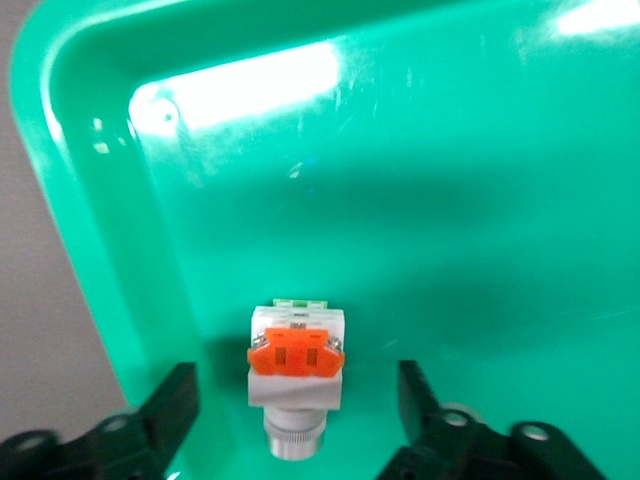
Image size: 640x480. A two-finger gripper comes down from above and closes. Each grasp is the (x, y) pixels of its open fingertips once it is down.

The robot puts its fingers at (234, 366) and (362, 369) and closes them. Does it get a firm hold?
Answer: Yes

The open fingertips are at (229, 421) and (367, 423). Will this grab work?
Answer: Yes

